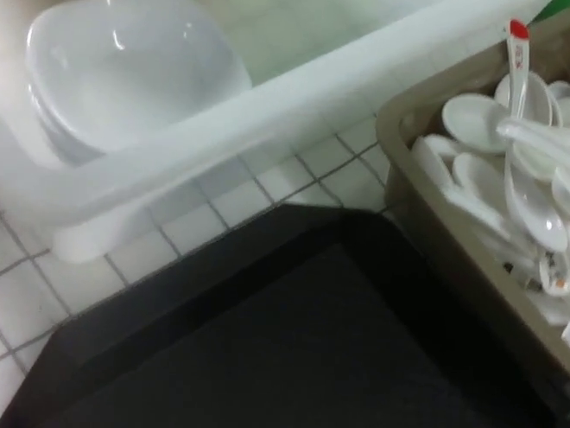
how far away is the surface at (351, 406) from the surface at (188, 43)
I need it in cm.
25.9

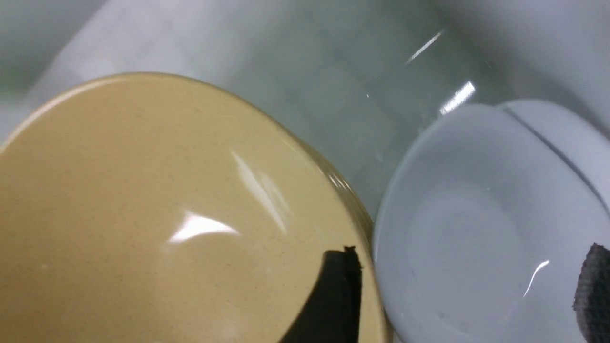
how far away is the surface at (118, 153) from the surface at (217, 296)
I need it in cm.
10.3

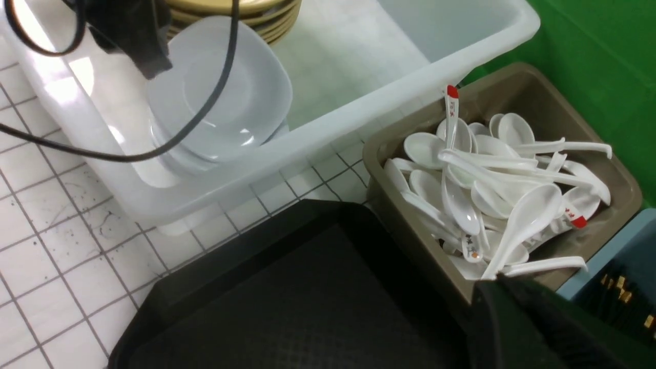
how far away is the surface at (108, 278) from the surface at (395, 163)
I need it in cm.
31.0

